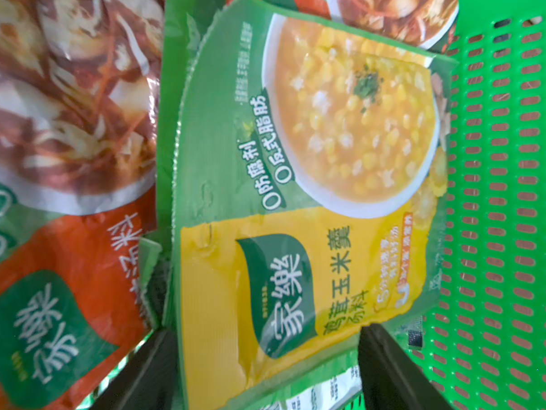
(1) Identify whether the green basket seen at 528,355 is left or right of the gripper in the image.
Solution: right
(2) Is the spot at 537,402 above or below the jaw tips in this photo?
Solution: below
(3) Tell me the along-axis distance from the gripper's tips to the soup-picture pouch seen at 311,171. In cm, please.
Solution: ~3.5 centimetres
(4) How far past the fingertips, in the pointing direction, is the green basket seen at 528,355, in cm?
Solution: ~3.5 centimetres
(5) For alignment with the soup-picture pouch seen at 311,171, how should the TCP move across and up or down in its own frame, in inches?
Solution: right: 0.5 inches, up: 1.6 inches
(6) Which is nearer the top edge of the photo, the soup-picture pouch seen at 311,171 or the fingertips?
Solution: the soup-picture pouch seen at 311,171
